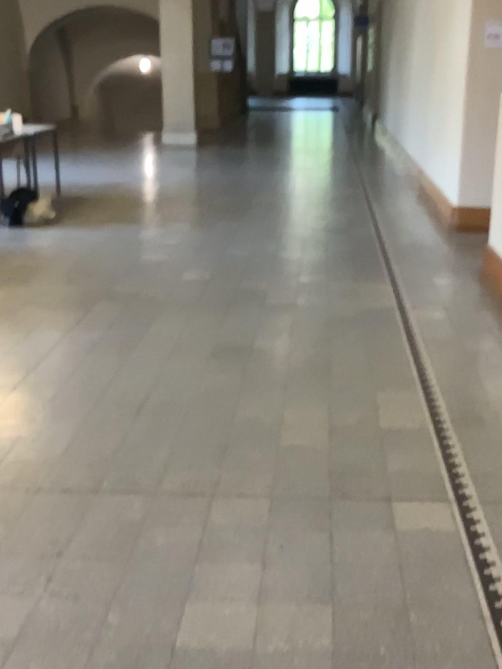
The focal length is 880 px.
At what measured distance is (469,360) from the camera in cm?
433

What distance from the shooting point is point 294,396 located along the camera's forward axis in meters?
3.88

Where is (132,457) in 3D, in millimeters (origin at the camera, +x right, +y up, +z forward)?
(-440, -457, 3293)

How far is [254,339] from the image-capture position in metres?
4.66

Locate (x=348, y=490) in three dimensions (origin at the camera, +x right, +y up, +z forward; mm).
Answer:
(337, -540, 3040)

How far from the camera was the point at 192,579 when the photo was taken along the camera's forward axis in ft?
8.31

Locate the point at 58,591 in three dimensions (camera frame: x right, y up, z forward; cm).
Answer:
(-53, -71, 248)

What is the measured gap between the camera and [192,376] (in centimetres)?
413

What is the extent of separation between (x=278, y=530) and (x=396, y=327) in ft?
7.51

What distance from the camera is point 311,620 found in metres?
2.34

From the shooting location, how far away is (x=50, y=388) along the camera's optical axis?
397cm

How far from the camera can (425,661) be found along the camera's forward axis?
2.17 metres

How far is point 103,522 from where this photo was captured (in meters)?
2.84
